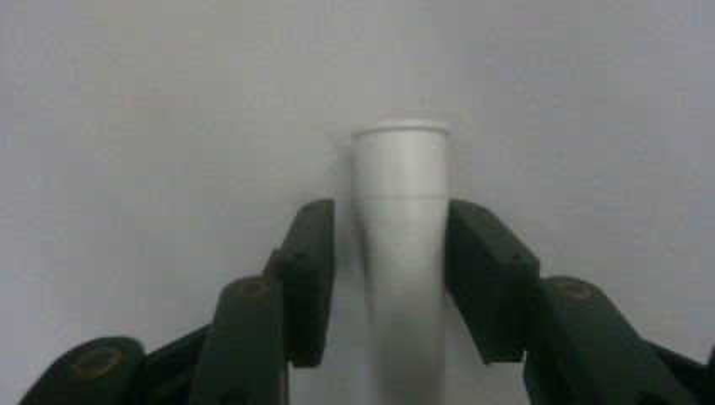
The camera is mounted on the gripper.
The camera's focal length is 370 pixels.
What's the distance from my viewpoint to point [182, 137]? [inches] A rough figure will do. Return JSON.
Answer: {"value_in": 5}
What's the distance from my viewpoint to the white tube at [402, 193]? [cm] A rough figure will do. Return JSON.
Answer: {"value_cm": 9}
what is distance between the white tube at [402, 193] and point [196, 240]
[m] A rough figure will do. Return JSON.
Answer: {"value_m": 0.07}
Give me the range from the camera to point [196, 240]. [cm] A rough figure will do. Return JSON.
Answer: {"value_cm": 12}
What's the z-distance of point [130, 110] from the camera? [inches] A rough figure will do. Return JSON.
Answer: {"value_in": 5}
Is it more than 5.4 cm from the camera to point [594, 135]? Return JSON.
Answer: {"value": true}
